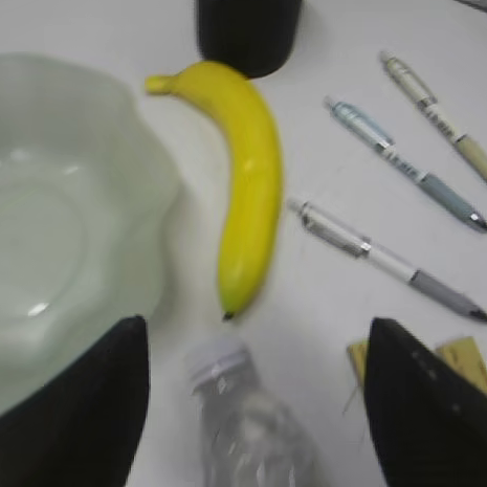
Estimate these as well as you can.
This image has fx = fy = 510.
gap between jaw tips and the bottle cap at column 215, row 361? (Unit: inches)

6

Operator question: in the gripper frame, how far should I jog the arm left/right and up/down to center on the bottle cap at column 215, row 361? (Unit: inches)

1 to the left, then 4 down

